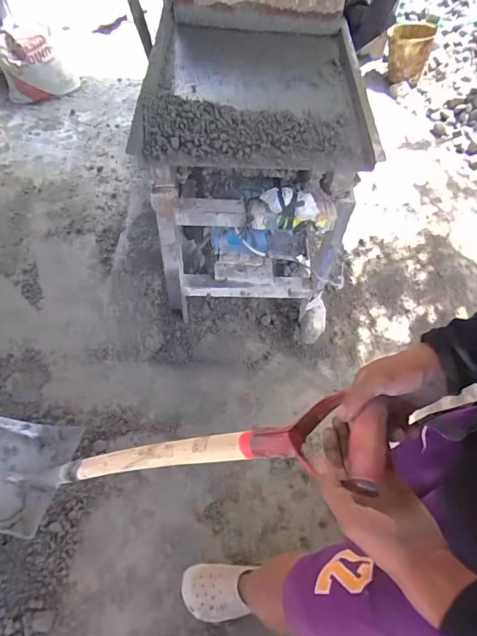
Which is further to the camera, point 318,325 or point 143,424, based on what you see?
point 318,325

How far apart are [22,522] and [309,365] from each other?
969mm

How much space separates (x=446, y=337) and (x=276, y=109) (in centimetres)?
69.9

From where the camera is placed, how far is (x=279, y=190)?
3.465 ft

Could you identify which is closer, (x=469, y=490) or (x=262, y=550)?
(x=469, y=490)

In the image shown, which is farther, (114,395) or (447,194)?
(447,194)

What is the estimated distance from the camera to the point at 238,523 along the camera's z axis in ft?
4.038

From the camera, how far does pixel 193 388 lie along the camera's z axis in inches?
55.65

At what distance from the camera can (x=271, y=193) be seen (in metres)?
1.078

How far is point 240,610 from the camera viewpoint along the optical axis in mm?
1077

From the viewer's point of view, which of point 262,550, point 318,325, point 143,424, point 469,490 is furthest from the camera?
point 318,325

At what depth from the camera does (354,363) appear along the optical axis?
1.547m

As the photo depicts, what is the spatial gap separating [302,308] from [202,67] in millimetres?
894

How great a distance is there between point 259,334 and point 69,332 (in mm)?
711

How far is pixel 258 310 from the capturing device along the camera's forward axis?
1.644 m

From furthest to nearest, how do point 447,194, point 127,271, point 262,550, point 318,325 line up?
point 447,194 > point 127,271 > point 318,325 > point 262,550

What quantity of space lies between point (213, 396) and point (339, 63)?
3.531ft

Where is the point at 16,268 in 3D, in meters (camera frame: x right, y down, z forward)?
(-0.918, -0.210, 1.728)

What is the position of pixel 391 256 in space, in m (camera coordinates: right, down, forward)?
(0.717, -0.291, 1.876)

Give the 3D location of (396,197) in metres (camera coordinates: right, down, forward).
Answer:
(0.827, -0.631, 2.081)

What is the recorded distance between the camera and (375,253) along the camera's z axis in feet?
6.156

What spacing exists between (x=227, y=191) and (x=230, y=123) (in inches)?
9.24

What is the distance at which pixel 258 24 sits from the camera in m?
1.121
